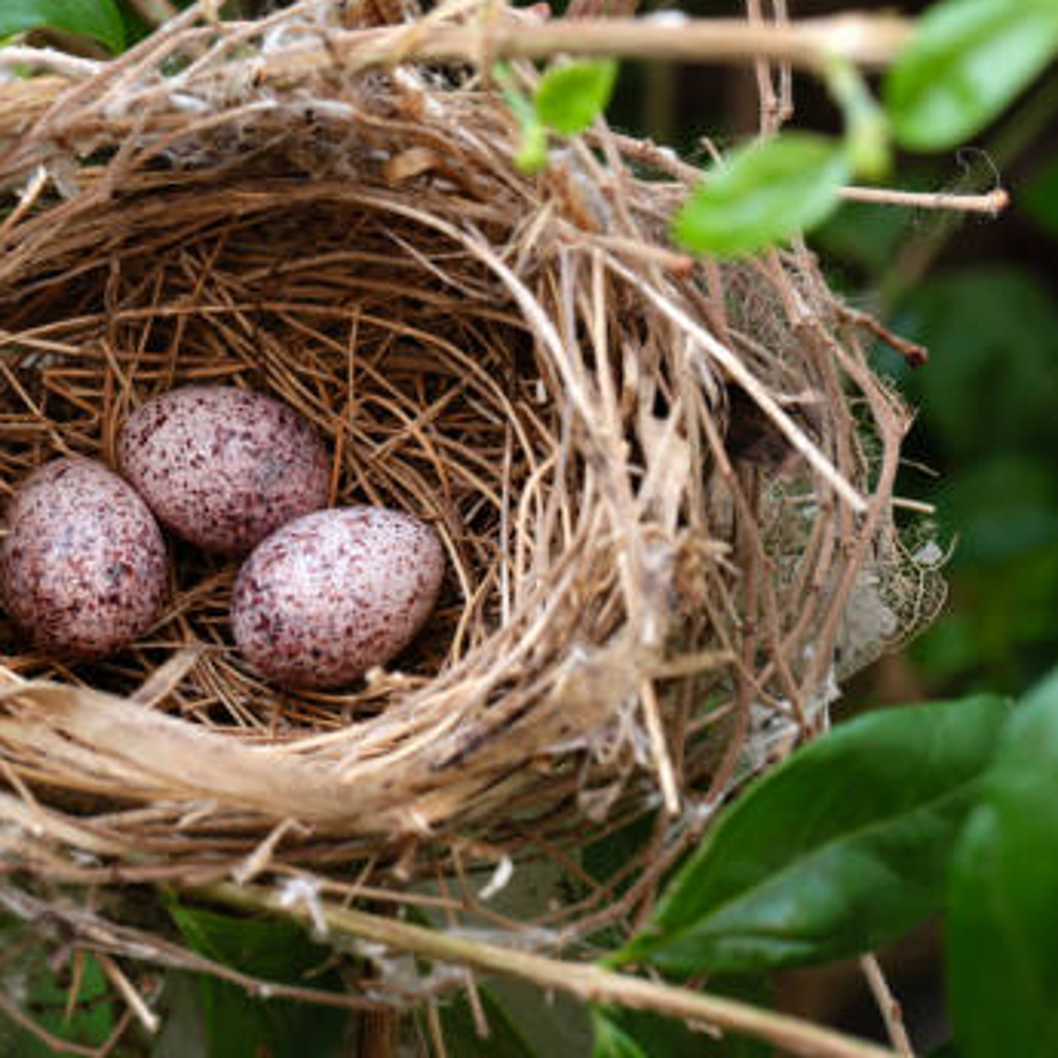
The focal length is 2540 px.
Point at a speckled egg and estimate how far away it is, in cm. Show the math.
Position in the image: (335, 596)
Edge pixels: (240, 648), (437, 535)
Size in the image = sqrt((437 - 240)^2 + (648 - 535)^2) = 227 px
Real size: about 2.3 cm
Distance from the camera = focal length * real size / size in the image = 2540 * 2.3 / 227 = 25.7 cm
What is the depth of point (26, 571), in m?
0.266
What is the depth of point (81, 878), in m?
0.215
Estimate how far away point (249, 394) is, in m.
0.279
